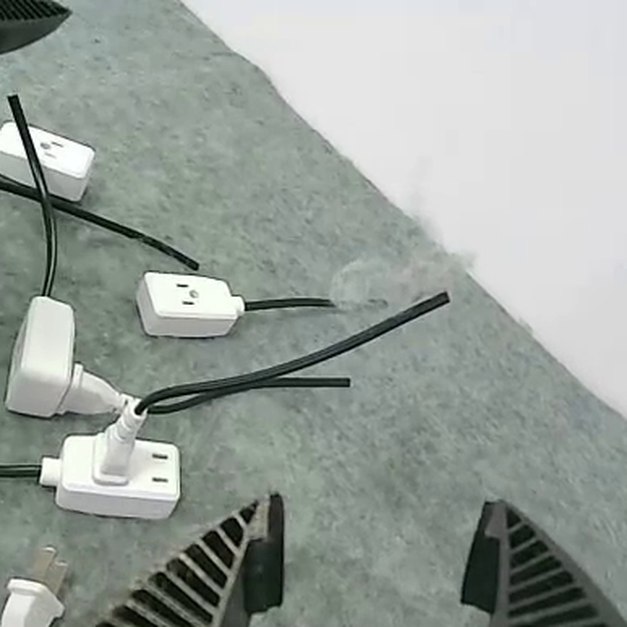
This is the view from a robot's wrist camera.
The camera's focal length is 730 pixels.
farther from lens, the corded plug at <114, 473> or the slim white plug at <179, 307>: The slim white plug
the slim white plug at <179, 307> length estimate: 2 in
